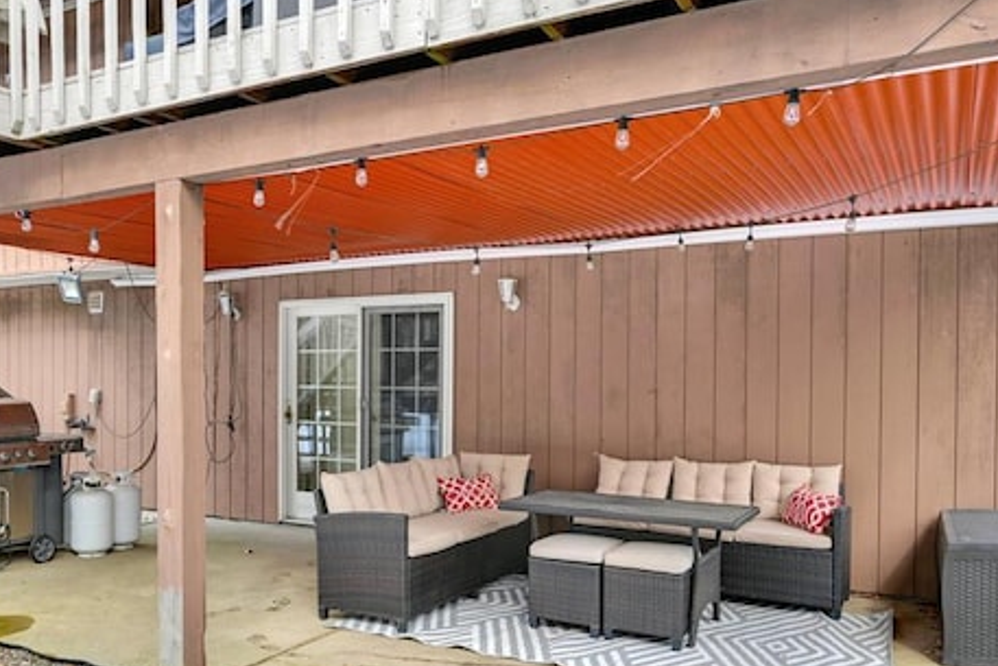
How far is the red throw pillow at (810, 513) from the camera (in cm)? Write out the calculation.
Endpoints: (783, 499), (833, 517)
Real size: about 31.4 cm
Apparent size = sqrt((833 - 783)^2 + (517 - 499)^2) = 53 px
Focal length: about 860 px
Depth = focal length * real size / apparent size = 860 * 31.4 / 53 = 509.5 cm
